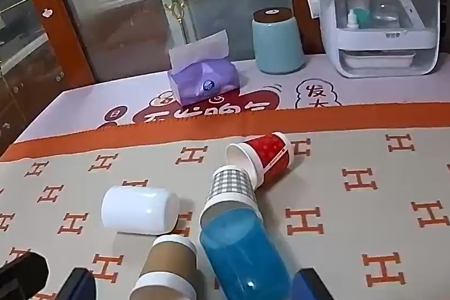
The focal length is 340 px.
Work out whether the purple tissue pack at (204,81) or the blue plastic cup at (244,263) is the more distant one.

The purple tissue pack.

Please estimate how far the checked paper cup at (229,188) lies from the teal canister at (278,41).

43.6 centimetres.

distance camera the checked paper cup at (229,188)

39.7 centimetres.

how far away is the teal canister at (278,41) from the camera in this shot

67.0 centimetres.

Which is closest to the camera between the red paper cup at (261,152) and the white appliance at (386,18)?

The red paper cup.

